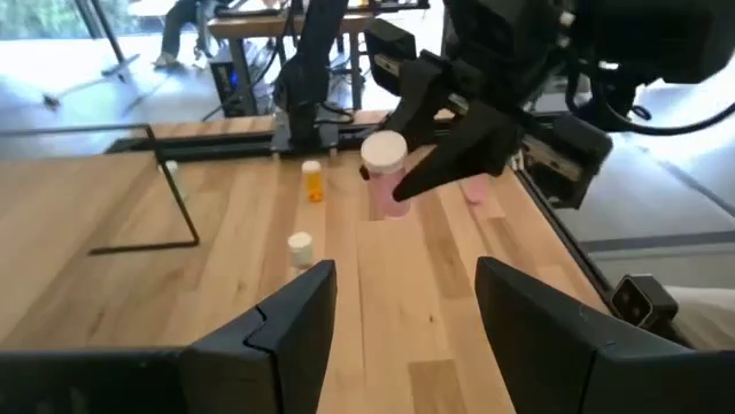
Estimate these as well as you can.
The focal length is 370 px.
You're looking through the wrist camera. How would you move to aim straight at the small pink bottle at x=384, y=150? Lining up the fingers on the small pink bottle at x=384, y=150 means moving them 0.3 centimetres left and 1.5 centimetres up.
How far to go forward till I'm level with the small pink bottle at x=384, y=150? The forward offset of the small pink bottle at x=384, y=150 from the gripper's fingertips along the approach axis is 11.7 centimetres.
